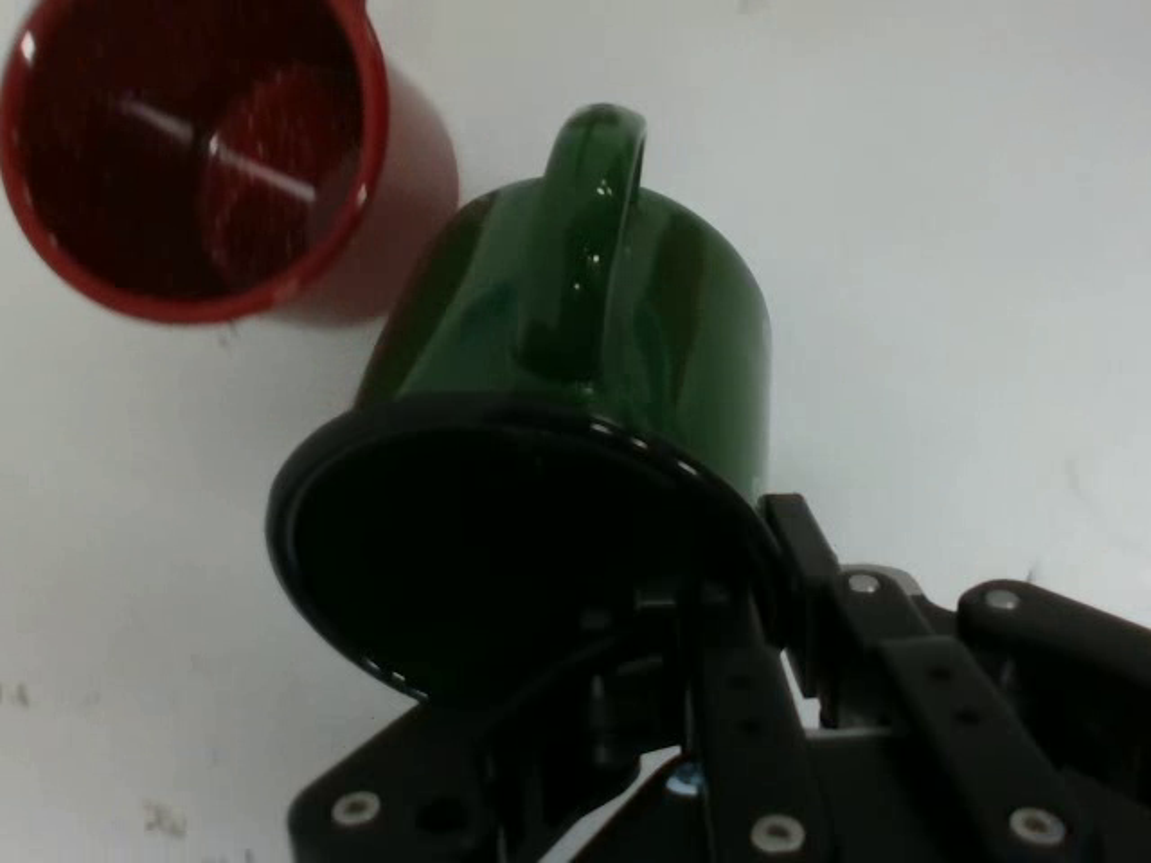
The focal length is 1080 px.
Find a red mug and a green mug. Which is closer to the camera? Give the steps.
Red mug: at (193, 144), depth ≈ 33.4 cm
Green mug: at (493, 556), depth ≈ 22.6 cm
Comparison: 22.6 < 33.4
Answer: green mug
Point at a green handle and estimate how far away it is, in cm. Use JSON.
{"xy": [588, 187], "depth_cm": 15.8}
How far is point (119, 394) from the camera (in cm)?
35.0
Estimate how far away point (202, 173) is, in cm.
33.9
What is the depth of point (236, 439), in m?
0.344
